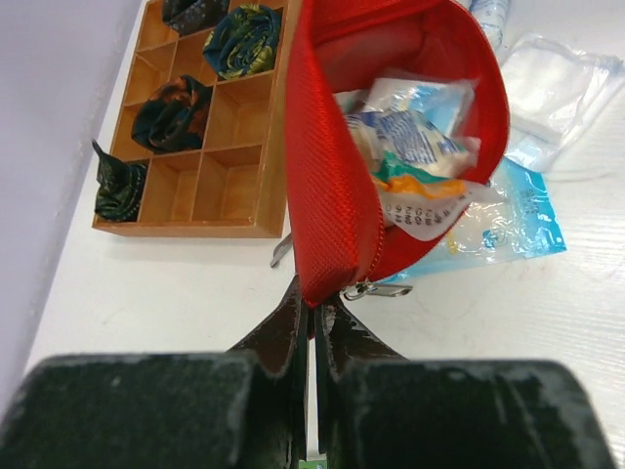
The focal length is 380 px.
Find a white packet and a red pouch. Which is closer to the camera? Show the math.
White packet: at (557, 102), depth ≈ 30.7 cm
Red pouch: at (346, 39), depth ≈ 14.9 cm
Compare the depths: 14.9 < 30.7
Closer: red pouch
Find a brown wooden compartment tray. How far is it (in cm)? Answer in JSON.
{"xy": [222, 190], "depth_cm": 45.0}
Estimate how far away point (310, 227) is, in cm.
9.6
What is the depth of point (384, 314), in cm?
33.6
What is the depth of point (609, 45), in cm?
30.6
